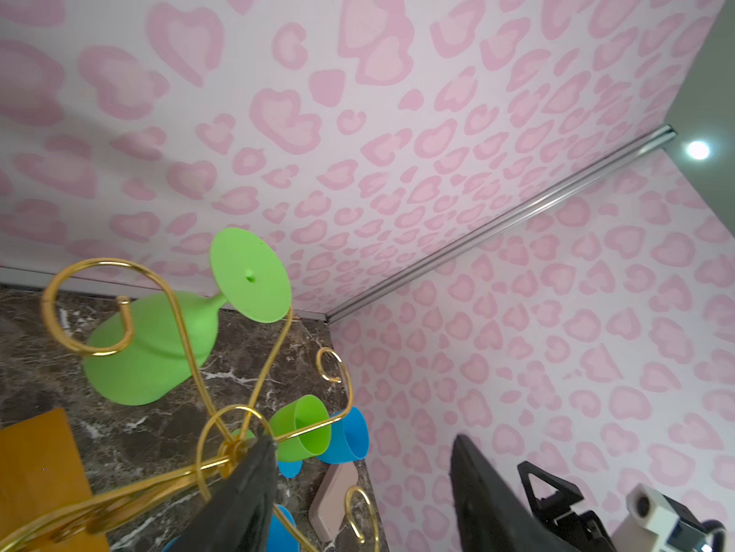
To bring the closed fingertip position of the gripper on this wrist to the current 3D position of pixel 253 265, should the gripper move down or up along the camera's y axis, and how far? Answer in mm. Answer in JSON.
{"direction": "up", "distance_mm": 58}

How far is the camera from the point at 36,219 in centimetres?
34.8

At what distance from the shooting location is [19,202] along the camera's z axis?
32.3cm

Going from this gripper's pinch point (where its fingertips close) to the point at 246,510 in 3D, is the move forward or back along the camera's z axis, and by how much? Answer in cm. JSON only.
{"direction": "back", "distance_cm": 2.9}

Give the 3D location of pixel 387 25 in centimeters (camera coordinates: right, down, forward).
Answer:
(2.0, -24.2, 31.8)

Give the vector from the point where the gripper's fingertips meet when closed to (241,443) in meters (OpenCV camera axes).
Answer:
(-0.076, 0.045, 0.092)

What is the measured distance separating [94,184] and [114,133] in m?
0.073

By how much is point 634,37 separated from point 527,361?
0.606 metres

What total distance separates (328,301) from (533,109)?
65.1 centimetres

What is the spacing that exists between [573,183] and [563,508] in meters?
0.654

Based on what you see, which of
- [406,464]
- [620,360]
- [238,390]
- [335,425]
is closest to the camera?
[335,425]

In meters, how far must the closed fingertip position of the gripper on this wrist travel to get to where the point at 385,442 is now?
0.890

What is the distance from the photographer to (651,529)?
304 millimetres

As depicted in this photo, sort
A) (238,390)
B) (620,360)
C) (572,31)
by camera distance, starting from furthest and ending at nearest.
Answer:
(620,360), (238,390), (572,31)

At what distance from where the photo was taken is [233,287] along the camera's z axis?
8.34 inches

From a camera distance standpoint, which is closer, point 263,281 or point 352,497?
point 263,281

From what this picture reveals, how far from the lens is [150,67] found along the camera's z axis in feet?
0.883

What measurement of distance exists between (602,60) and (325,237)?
1.699 feet

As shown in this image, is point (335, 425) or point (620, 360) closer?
point (335, 425)

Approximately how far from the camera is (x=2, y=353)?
0.341 meters

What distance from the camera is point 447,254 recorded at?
2.839 feet

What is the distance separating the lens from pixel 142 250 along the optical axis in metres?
0.455

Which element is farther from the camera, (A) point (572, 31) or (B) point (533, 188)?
(B) point (533, 188)

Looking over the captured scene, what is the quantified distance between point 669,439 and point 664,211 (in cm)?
44.7

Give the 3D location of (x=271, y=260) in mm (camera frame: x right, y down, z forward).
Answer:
(-82, -13, 260)

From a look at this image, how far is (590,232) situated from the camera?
2.438 feet

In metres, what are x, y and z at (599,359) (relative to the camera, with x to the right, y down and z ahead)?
(0.522, 0.174, 0.701)
